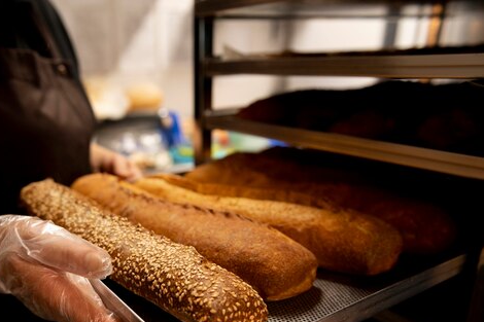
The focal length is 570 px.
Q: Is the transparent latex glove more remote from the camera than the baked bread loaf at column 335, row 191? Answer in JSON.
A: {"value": false}
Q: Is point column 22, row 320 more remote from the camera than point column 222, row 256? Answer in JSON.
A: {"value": true}
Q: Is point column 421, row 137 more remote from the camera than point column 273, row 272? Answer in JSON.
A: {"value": true}
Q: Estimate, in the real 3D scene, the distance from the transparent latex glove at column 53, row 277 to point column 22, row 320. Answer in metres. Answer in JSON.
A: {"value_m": 0.202}
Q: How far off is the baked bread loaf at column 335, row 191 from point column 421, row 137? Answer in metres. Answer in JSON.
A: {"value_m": 0.113}
